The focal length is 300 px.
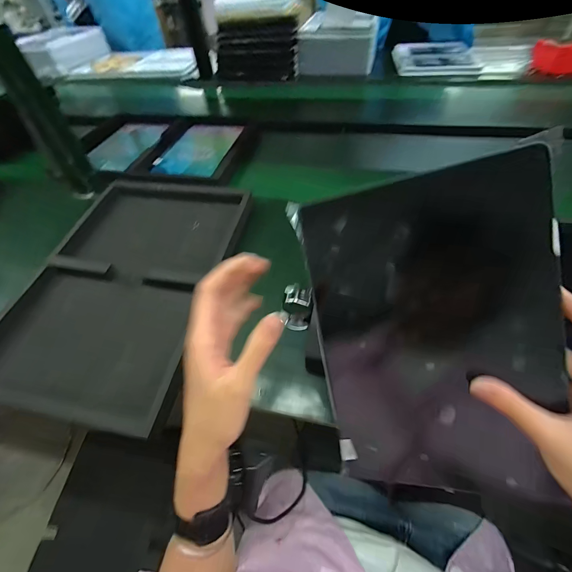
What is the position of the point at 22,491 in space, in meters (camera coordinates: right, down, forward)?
(-0.867, 0.676, 0.984)

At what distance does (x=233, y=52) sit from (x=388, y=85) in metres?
0.57

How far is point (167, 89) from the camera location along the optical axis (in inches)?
58.35

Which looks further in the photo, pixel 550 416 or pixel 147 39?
pixel 147 39

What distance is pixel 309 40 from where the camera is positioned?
41.35 inches

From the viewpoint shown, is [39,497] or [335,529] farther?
[39,497]

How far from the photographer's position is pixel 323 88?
1.12 metres

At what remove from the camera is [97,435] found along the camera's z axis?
694mm

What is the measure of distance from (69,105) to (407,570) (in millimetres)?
1947

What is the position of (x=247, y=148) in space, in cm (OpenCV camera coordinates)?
(-9.9, -35.3, 76.6)

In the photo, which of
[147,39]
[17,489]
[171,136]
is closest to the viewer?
[171,136]

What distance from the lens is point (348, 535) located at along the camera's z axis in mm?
369

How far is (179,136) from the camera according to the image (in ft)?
2.56

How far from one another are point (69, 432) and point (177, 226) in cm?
97.8

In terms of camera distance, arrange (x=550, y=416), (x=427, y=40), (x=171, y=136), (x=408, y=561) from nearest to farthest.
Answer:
(x=550, y=416) → (x=408, y=561) → (x=171, y=136) → (x=427, y=40)

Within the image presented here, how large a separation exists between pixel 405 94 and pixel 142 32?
150.8cm

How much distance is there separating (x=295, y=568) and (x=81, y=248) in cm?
56.9

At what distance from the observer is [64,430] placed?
3.442 feet

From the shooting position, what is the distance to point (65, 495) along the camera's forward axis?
2.202 feet

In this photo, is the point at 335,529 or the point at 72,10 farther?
the point at 72,10

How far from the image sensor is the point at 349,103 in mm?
1125

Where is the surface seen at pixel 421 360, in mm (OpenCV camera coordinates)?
(203, 111, 447)

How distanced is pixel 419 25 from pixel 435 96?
18.49 inches
